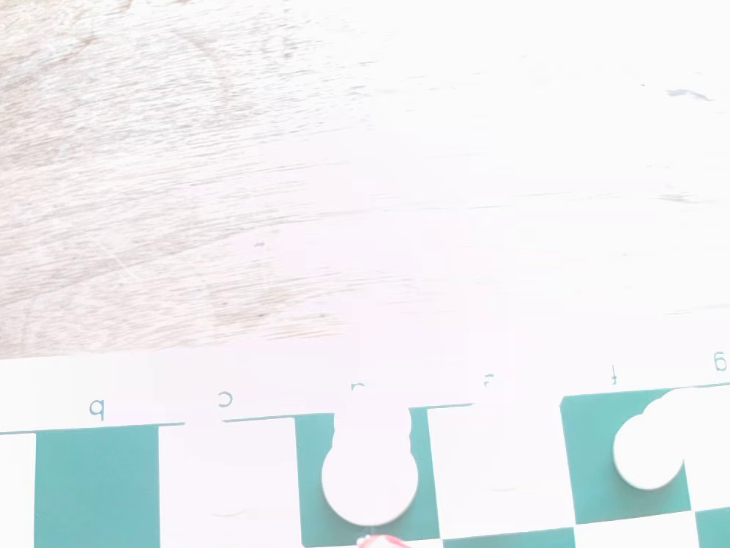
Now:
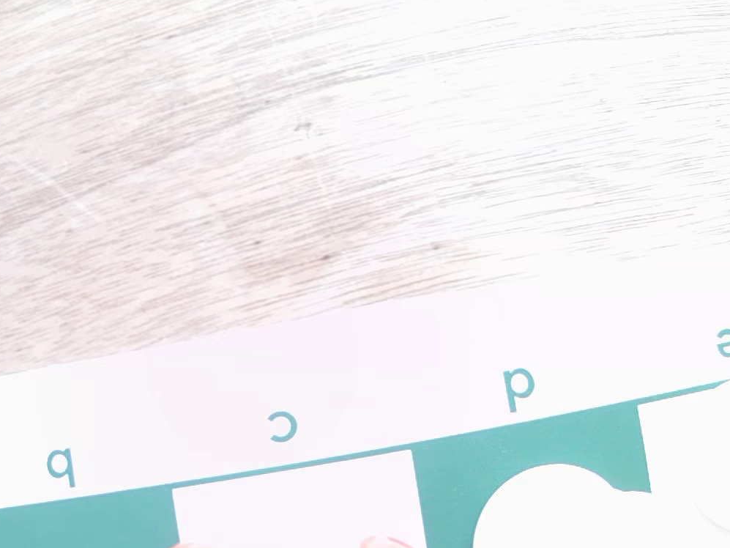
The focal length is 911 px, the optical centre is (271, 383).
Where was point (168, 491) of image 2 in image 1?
[157, 428]
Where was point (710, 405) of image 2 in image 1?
[474, 415]
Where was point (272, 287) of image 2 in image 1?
[230, 327]
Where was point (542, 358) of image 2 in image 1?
[373, 379]
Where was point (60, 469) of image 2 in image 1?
[96, 410]
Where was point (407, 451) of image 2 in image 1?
[291, 418]
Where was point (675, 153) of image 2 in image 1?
[474, 275]
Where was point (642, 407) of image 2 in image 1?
[430, 411]
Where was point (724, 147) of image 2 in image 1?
[508, 273]
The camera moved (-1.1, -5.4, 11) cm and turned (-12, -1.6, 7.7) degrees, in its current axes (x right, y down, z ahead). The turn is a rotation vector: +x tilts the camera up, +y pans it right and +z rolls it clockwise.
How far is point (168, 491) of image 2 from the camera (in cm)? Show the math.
Same point in image 1: (157, 428)
Lens distortion: small
Without the rotation = (157, 428) rotated by (12, 1.6, -7.7) degrees = (176, 250)
Parallax in y = 250 - 491 = -241 px
Pixels from centre = 250 - 383 = -133 px
Depth = (focal length * move down - pixels from centre * move ahead) / parallax = (911 * (-5.4) - (-133) * 11) / (-241) = (-4919.4 - (-1463)) / (-241) = -3456.4 / (-241) = 14.3 cm
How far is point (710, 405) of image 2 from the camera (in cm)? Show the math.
Same point in image 1: (474, 415)
Lens distortion: too large to triangulate
Depth by eye ~ 13.1 cm
